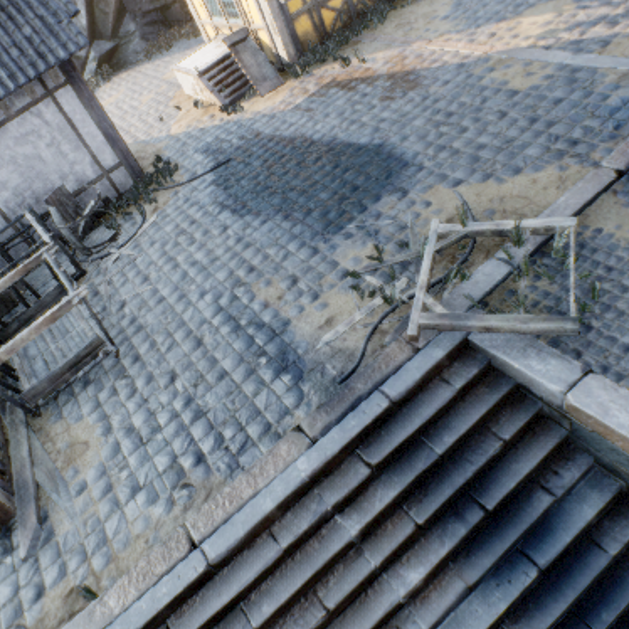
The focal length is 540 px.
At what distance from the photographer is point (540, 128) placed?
24.7 feet

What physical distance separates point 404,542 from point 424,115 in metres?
6.35

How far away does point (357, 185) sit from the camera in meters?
8.04

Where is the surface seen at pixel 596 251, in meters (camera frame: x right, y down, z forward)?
(2.87, -0.70, 5.98)

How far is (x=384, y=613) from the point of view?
5092 millimetres

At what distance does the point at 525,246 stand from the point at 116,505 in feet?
16.9

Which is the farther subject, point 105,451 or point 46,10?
point 46,10

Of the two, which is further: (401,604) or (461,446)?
(461,446)

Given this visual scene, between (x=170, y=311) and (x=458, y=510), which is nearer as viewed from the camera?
(x=458, y=510)

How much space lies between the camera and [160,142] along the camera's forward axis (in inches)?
457

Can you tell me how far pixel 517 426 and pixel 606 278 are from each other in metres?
1.72

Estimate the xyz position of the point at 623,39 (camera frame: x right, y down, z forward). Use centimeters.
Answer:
(450, -411, 825)

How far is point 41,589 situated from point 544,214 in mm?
6670

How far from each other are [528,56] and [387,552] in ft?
25.4

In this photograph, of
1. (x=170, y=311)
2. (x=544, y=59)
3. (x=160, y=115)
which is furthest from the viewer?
(x=160, y=115)

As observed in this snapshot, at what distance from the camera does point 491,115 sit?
809 centimetres

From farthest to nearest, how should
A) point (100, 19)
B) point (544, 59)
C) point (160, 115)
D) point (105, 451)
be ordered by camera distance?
point (100, 19) → point (160, 115) → point (544, 59) → point (105, 451)

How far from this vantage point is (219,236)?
8.36 metres

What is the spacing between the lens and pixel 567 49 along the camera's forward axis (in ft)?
28.1

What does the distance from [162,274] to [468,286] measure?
14.9 ft

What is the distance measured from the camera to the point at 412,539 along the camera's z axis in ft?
17.6

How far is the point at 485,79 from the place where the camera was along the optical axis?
8778 millimetres

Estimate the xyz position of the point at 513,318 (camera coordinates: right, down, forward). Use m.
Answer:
(1.87, 0.00, 5.49)
